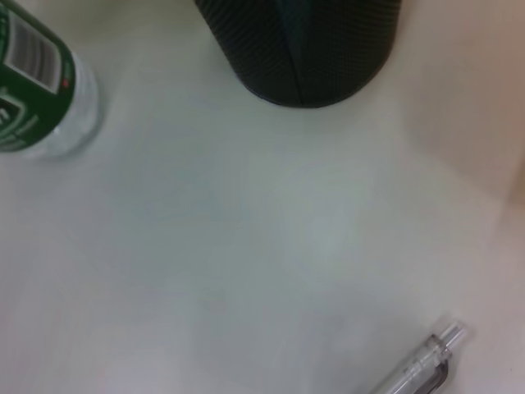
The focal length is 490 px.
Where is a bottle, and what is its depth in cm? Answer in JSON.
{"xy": [32, 89], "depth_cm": 18.7}
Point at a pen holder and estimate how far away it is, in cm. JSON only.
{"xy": [304, 48], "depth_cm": 17.1}
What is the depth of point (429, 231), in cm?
20.8
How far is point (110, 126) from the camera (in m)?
0.238
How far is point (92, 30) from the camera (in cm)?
24.8
